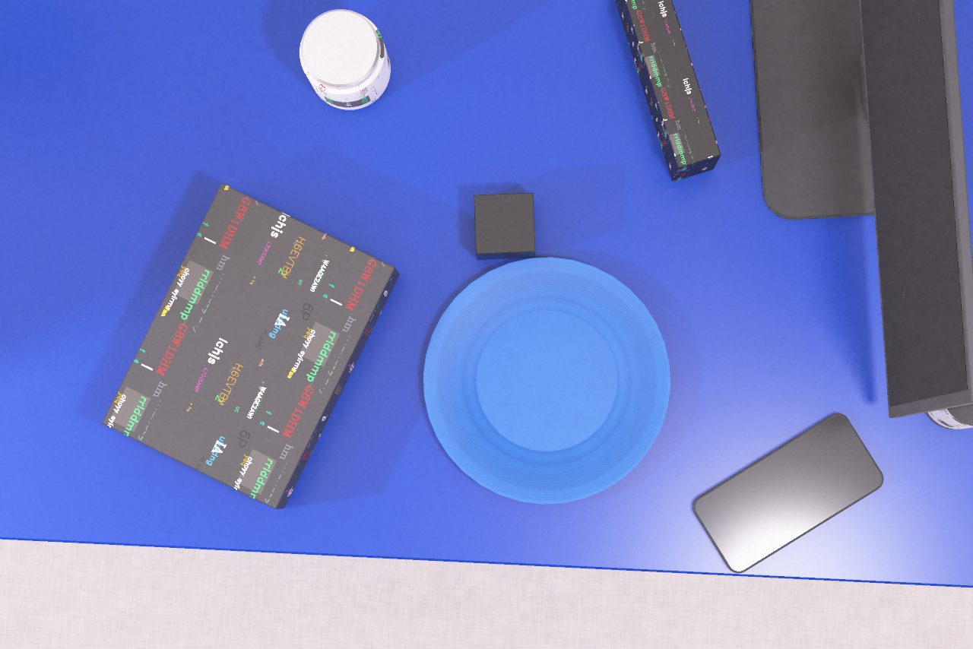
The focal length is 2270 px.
the phone at column 787, row 493 depth from viewpoint: 193 cm.
depth at the block at column 504, row 226: 191 cm.
the plate at column 546, row 381 depth (from camera): 195 cm.
camera depth of the box at column 251, row 347: 189 cm.
the spot at column 964, row 112 depth value: 196 cm.
